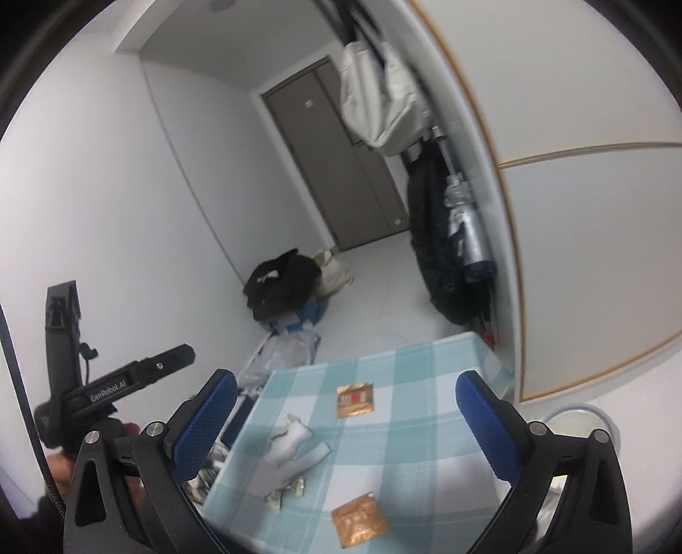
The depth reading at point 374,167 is 2279 mm.
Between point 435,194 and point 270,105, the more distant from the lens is point 270,105.
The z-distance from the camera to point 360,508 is 237 mm.
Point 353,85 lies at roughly 458 mm from the camera.
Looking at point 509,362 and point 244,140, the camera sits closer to point 509,362.
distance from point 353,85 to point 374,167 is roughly 1976 mm
